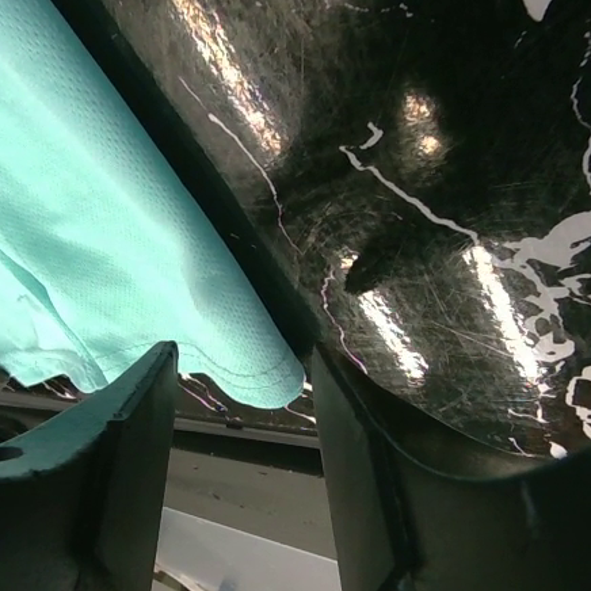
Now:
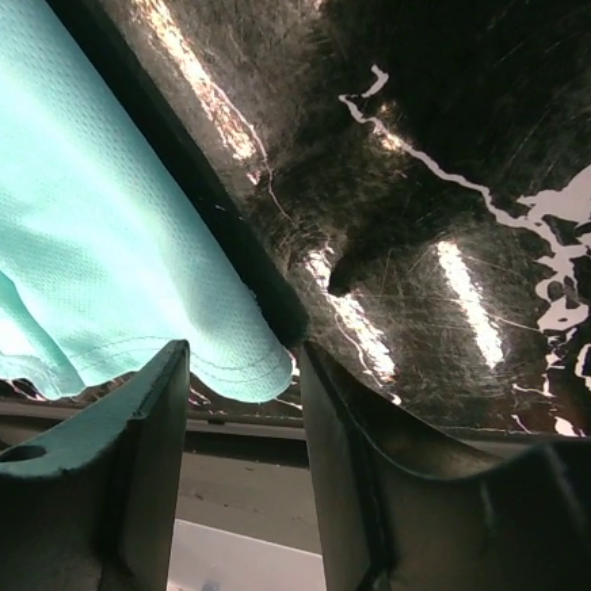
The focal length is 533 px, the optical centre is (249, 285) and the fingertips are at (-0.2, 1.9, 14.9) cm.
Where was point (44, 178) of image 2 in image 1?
[73, 191]
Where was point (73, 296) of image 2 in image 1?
[100, 300]
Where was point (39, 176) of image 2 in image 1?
[70, 190]
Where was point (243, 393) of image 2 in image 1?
[256, 399]
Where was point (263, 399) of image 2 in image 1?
[275, 405]
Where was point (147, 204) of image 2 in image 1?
[166, 219]
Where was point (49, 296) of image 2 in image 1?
[77, 300]
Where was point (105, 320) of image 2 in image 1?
[129, 324]
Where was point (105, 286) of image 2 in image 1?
[129, 292]
